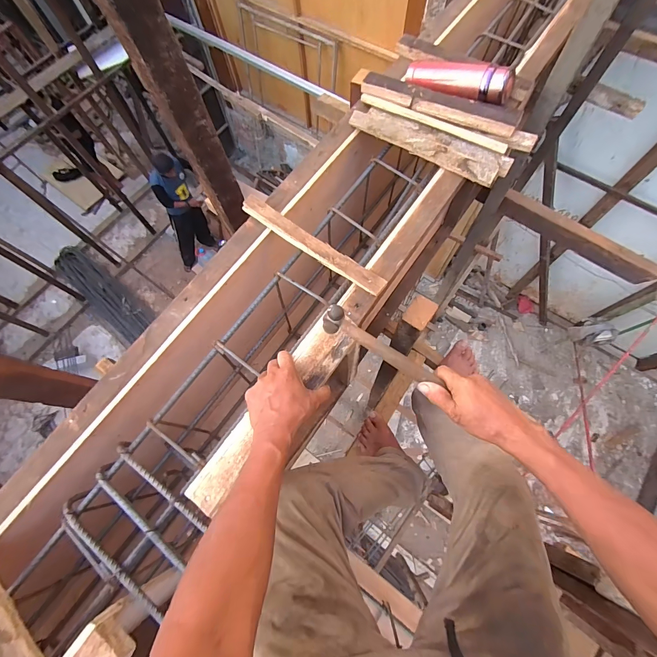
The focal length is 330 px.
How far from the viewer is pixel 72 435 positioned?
0.55m

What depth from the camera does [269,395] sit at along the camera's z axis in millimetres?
489

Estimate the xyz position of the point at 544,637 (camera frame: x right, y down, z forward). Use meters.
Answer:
(0.272, 0.388, 0.411)

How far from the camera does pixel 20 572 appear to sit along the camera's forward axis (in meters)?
0.52

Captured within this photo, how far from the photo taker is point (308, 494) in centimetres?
52.4

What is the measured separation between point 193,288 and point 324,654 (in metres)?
0.58

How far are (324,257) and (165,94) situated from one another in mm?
420

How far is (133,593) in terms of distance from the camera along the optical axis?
0.50 metres

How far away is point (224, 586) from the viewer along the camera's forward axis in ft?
0.94

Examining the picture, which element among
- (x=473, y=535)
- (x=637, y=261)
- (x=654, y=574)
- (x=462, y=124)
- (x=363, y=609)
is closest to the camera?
(x=654, y=574)

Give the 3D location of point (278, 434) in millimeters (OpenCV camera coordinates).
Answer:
(-68, 145, 446)

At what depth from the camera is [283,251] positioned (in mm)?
702

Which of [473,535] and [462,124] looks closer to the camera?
[473,535]

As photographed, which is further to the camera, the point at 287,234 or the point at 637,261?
the point at 637,261

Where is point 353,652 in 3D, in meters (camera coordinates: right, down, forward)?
(0.030, 0.389, 0.392)

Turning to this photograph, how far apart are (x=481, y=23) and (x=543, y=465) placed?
1.14 meters

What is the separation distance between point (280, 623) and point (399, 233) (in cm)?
63.7

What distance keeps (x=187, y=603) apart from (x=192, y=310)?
45.0cm

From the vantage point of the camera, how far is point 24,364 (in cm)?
68.4

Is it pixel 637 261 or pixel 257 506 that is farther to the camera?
pixel 637 261

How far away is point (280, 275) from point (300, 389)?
0.27m

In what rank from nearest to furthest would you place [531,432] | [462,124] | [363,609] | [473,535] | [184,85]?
[531,432]
[363,609]
[473,535]
[184,85]
[462,124]

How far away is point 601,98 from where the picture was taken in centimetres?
132.1
